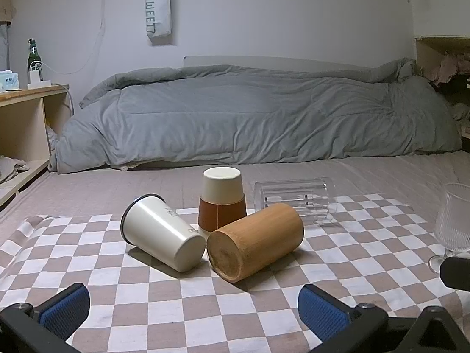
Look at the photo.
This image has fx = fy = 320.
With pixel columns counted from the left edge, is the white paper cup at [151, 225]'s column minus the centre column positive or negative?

negative

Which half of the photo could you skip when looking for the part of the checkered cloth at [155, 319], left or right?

right

